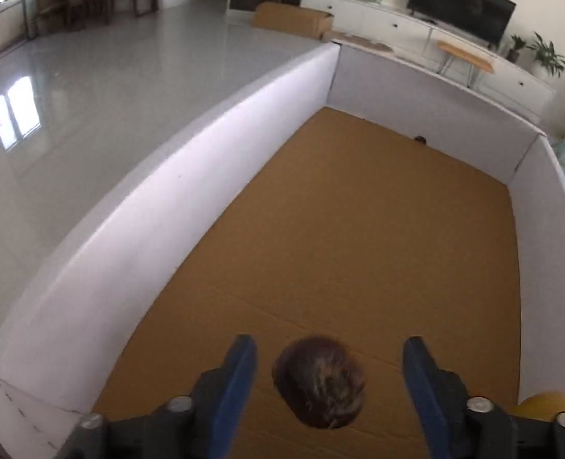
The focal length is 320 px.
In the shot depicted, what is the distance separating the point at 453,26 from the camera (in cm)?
202.2

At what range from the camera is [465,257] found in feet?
0.86

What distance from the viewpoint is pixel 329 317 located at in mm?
213

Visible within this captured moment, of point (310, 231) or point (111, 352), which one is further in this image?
point (310, 231)

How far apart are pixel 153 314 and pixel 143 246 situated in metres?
0.06

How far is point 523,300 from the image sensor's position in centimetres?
23.4

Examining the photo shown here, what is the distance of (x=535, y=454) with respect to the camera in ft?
0.15

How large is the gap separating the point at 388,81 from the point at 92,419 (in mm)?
421

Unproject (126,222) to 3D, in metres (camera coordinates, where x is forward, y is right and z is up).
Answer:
(0.144, -0.077, 0.005)

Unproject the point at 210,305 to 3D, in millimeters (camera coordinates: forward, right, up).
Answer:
(209, -50, -51)

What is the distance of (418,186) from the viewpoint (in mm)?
321

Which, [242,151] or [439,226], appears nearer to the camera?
[242,151]

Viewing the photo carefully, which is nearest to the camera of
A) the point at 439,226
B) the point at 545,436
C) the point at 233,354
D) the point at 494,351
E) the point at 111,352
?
the point at 545,436

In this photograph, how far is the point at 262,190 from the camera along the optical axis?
0.29 m

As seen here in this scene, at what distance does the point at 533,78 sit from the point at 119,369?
3.03m

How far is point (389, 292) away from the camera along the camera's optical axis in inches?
9.10

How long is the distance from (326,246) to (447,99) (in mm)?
258

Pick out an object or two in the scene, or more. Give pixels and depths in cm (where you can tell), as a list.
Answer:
- dark brown round fruit (320, 381)
- white-walled box (167, 167): 16.0 cm
